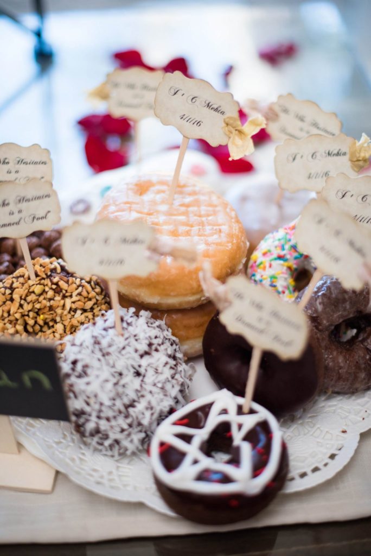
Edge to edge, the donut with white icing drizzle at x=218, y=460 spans 0.08 metres.
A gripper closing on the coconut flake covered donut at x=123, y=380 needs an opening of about 0.08 metres.
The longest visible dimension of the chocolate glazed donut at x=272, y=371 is 0.08 metres.
